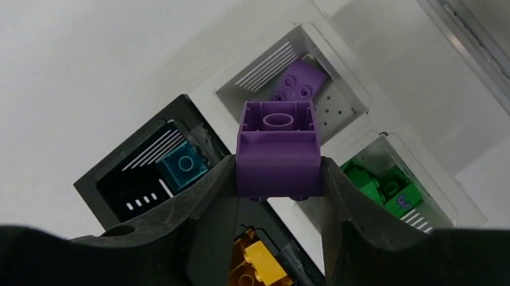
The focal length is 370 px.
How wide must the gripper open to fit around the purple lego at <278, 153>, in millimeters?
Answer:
32 mm
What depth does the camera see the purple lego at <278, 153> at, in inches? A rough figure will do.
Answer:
6 in
